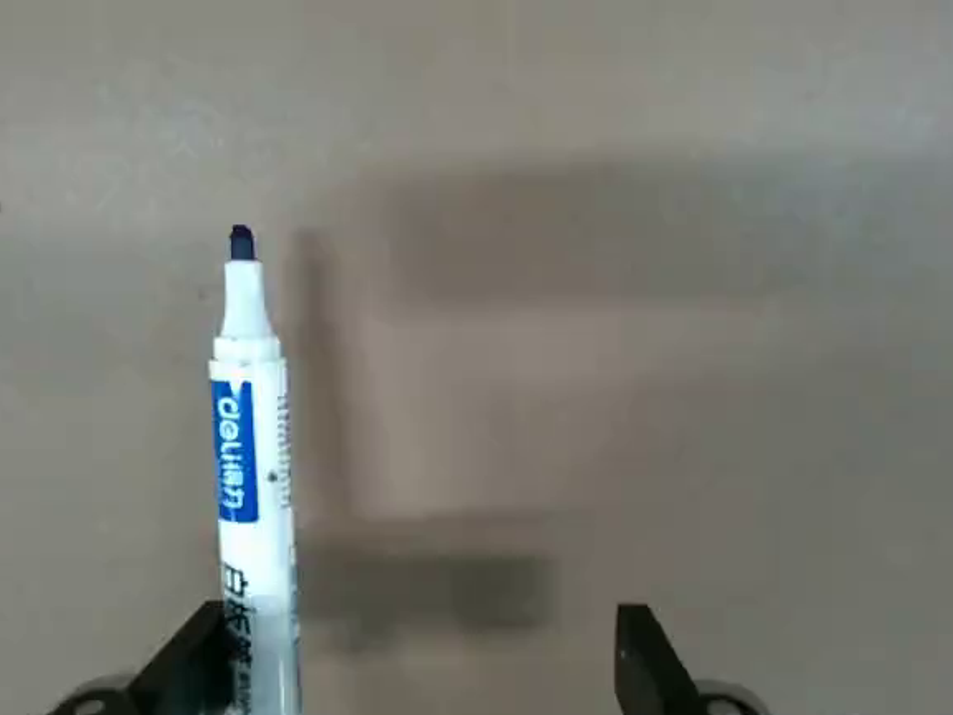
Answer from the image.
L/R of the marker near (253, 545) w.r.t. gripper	left
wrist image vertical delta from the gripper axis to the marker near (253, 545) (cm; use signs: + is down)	-3
